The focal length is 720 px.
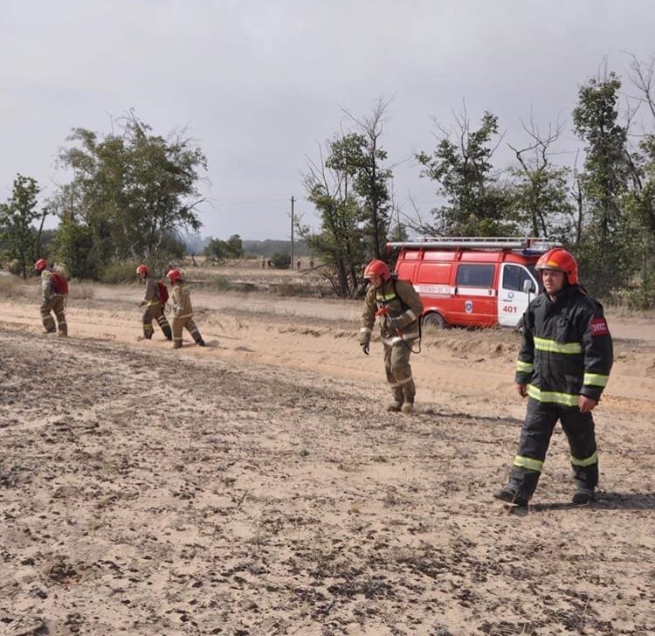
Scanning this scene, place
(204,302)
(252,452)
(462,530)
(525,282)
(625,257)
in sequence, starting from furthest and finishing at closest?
(204,302) → (625,257) → (525,282) → (252,452) → (462,530)

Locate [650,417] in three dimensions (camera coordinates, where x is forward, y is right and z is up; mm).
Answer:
(9773, 4411, -1355)

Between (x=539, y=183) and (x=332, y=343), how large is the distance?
36.7 feet

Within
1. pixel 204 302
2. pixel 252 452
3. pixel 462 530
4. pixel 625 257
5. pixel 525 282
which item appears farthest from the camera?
pixel 204 302

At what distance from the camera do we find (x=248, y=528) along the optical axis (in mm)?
4785

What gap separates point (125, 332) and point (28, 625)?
50.7 feet

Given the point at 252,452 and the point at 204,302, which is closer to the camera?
the point at 252,452

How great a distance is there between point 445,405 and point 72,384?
5.03m

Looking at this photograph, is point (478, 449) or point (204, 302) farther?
point (204, 302)

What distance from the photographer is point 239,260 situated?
2820 inches

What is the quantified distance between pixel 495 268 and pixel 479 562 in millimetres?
11965

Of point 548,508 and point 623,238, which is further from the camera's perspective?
point 623,238

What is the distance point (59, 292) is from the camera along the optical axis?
16.6 meters

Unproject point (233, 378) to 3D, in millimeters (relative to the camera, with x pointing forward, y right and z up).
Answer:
(10781, -1416, -915)

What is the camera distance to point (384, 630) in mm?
3602

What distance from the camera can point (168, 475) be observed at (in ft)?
18.9

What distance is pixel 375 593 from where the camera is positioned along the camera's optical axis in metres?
3.96

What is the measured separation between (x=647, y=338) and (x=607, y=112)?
10256 millimetres

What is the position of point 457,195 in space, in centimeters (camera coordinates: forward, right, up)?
(2586, 469, 444)

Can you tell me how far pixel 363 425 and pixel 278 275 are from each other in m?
36.5

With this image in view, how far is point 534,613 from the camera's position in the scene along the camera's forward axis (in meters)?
3.79

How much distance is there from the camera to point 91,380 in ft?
31.2

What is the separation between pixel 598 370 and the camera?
5.11 m
